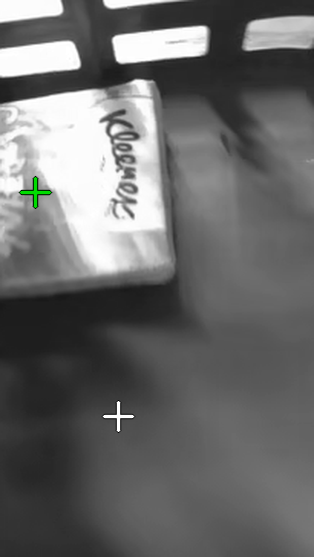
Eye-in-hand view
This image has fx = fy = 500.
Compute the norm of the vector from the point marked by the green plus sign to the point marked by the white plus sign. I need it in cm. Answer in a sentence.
That's roughly 7.2 centimetres.
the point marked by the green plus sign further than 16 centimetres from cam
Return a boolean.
False
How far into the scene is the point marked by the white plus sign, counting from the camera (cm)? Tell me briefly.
About 15.1 centimetres.
